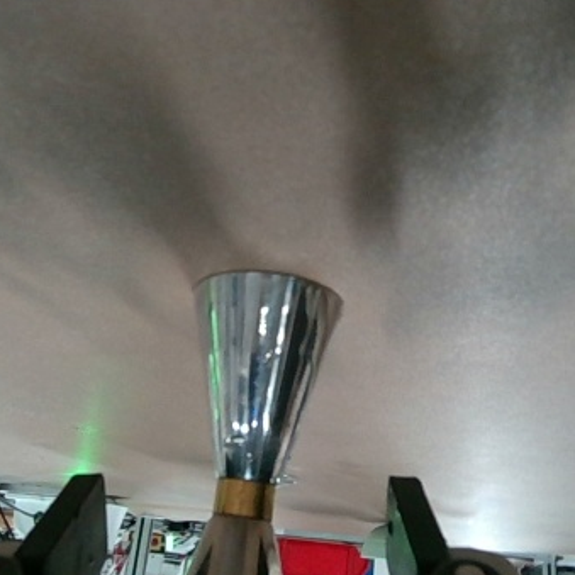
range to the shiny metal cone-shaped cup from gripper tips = 5.2cm
